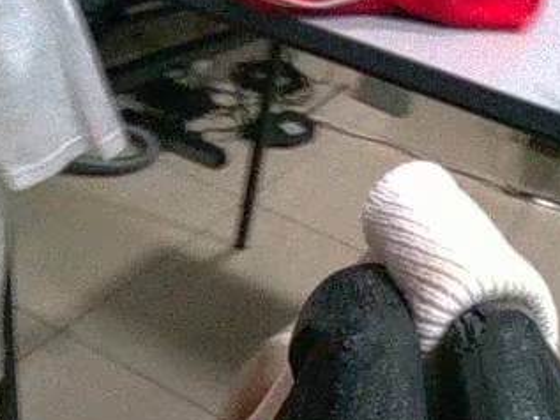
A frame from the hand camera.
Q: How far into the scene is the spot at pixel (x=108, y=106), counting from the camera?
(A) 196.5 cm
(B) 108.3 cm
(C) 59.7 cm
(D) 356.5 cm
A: C
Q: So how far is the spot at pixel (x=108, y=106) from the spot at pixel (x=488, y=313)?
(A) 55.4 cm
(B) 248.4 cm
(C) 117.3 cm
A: A
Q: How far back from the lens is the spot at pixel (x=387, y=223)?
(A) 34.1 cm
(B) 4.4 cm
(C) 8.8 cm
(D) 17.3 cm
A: C
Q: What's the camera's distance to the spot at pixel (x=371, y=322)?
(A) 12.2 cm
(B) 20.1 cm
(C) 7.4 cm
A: C
